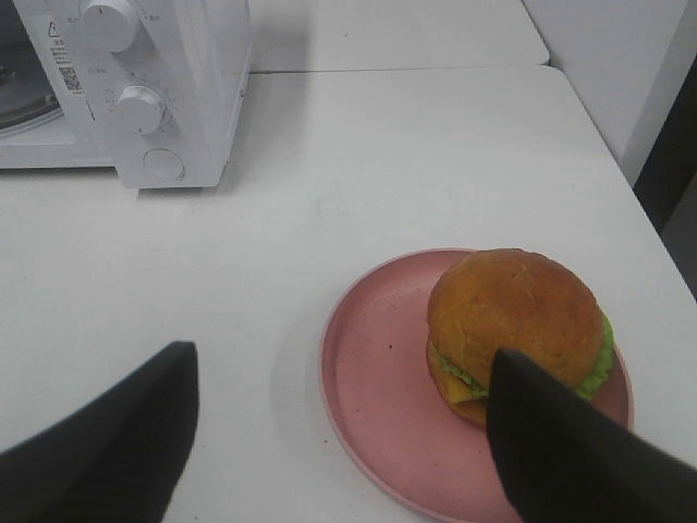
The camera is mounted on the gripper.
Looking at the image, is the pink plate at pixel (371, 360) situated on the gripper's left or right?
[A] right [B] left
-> A
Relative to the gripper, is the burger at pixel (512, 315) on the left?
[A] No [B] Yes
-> A
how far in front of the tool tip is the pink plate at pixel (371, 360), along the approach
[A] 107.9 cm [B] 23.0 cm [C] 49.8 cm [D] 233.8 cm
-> B
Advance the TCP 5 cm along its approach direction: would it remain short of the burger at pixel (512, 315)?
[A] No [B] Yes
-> B
